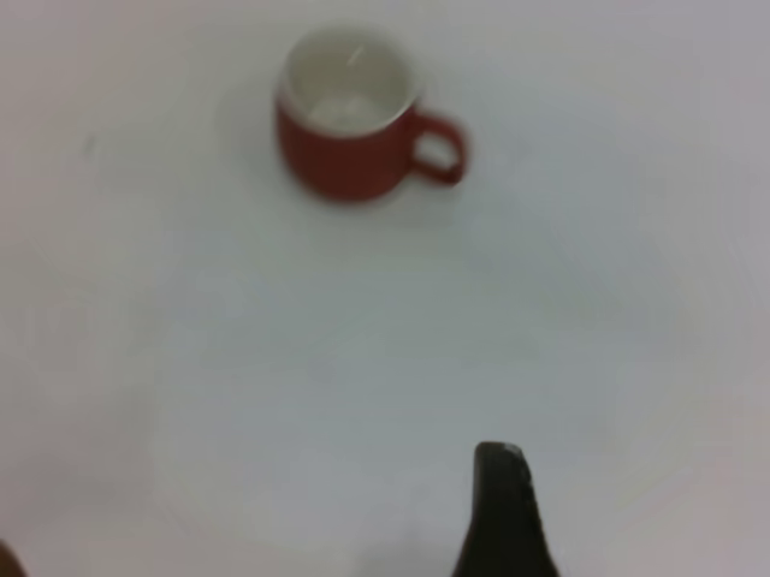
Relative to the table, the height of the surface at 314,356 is 0.0 inches.
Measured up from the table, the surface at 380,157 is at 2.2 inches.
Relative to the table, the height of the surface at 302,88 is 2.1 inches.
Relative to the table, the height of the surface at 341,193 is 0.7 inches.
